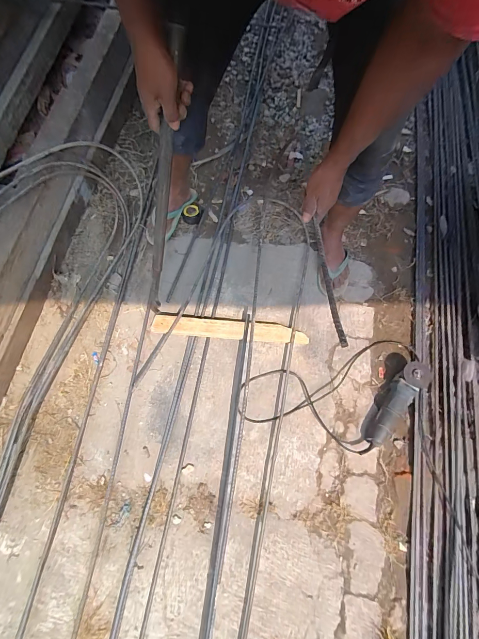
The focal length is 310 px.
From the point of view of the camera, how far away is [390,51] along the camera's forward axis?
400 millimetres

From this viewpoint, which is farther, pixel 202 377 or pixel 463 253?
pixel 463 253

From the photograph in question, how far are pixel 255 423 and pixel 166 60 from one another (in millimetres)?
896

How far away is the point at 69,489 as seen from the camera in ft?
3.05

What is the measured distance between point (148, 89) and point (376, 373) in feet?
3.17

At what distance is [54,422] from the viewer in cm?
97.8

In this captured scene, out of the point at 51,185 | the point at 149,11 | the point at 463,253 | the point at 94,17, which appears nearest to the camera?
the point at 149,11

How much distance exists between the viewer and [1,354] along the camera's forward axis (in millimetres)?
950

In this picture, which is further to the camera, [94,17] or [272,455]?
[94,17]

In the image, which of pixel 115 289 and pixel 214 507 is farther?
pixel 115 289

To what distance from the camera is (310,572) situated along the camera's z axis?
87.8 centimetres

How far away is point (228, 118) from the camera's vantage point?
1.32 meters

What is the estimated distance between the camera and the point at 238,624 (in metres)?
0.85

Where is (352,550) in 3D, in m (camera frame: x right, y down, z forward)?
(0.325, 0.665, 0.887)

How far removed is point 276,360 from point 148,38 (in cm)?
83.2

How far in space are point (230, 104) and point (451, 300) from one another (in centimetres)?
120.6

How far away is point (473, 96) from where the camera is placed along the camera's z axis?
1398 millimetres

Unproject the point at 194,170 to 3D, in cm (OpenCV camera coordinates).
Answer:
(-17.9, -59.2, 121.9)

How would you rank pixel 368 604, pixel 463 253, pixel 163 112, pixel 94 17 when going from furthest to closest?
pixel 94 17 > pixel 463 253 > pixel 368 604 > pixel 163 112

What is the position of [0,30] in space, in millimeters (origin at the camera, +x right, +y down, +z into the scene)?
(-774, -936, 996)

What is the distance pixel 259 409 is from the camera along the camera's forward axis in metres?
0.99

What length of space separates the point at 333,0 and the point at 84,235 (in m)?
1.08

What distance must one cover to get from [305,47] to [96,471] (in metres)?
1.99
